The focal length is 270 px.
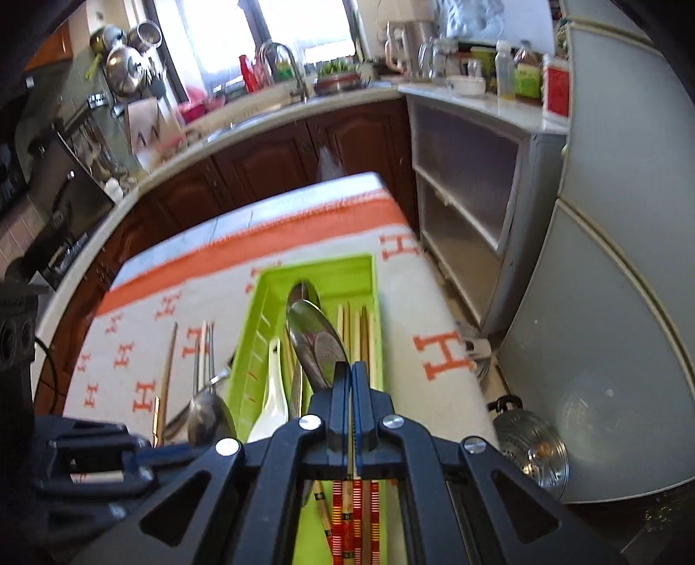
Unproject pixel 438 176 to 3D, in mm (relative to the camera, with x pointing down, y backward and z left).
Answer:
(-399, -760, -290)

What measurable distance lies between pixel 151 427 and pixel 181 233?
3.216ft

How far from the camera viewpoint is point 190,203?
2.861 ft

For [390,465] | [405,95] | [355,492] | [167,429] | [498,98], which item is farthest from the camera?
[405,95]

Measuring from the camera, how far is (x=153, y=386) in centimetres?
25.1

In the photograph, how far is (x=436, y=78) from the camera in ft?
2.114

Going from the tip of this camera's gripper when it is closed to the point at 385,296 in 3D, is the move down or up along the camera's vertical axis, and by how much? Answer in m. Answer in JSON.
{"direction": "up", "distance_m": 0.040}

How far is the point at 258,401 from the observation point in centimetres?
20.9

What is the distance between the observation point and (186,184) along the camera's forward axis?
2.669 ft

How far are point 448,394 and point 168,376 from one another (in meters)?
0.302

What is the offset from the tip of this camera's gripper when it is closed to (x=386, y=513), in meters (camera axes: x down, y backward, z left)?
(0.112, -0.010, -0.026)

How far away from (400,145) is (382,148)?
74 millimetres

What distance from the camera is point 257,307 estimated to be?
9.53 inches

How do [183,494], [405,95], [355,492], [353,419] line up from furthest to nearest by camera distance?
[405,95]
[355,492]
[353,419]
[183,494]

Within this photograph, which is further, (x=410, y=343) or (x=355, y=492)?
(x=410, y=343)

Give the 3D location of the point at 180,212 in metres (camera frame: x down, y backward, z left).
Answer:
(-0.356, -0.885, 0.685)

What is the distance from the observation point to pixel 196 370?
256mm

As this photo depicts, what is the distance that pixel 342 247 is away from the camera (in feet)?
1.096

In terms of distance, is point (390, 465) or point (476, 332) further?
point (476, 332)

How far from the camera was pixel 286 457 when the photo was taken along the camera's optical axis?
63mm

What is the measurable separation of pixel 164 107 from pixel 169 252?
1.135 metres

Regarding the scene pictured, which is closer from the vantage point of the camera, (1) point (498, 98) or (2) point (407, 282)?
(2) point (407, 282)

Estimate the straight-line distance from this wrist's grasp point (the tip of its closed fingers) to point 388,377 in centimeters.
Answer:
9.4

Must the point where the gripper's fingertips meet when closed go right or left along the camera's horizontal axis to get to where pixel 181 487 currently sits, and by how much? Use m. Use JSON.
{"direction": "left", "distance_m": 0.045}

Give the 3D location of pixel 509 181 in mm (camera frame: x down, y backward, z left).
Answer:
(-244, -436, -333)

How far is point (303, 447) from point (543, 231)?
0.615m
